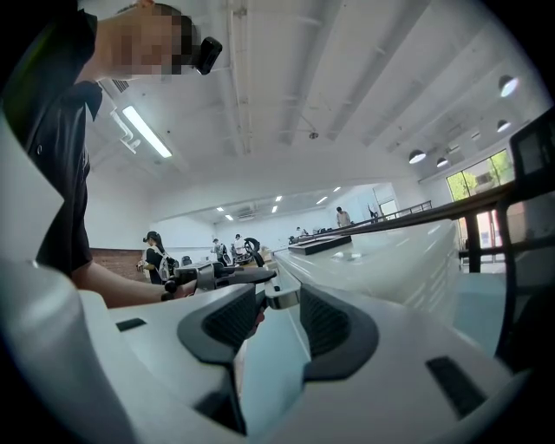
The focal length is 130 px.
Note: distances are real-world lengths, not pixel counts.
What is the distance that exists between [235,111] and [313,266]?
2.77 metres

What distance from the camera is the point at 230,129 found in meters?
2.32

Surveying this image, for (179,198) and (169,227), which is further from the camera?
(169,227)

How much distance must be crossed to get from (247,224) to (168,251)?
9.578 feet

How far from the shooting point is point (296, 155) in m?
3.33

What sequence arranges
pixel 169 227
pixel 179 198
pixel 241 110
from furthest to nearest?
pixel 169 227
pixel 179 198
pixel 241 110

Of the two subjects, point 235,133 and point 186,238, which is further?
point 186,238

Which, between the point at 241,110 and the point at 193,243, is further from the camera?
the point at 193,243

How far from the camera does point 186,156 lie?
2.54 metres

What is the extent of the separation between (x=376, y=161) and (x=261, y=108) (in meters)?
4.16

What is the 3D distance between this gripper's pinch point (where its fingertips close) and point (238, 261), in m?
2.42

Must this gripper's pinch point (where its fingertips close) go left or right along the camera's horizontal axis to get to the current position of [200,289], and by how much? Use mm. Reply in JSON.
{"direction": "left", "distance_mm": 117}

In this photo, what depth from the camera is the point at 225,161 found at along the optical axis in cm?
302.9

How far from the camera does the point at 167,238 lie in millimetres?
3140

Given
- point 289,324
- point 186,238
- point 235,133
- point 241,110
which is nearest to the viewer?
point 289,324

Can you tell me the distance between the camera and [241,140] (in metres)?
2.64

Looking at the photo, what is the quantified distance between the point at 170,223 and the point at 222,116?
10.715ft

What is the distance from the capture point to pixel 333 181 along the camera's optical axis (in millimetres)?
3387

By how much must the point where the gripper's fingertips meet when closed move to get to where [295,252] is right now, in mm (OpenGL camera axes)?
(51, -24, -193)

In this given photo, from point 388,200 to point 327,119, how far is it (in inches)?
153.40

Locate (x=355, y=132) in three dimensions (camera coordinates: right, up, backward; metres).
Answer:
(2.418, 2.707, -3.219)

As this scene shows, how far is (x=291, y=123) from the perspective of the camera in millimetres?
2647

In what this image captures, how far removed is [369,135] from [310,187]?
9.655 feet

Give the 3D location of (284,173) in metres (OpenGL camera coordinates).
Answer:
(0.214, 1.181, -3.219)

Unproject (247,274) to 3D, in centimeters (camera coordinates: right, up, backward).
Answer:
(-5.3, -9.9, -22.6)

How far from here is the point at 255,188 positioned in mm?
3060

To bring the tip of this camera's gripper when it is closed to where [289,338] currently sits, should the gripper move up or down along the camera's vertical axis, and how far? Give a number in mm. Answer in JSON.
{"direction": "down", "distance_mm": 315}
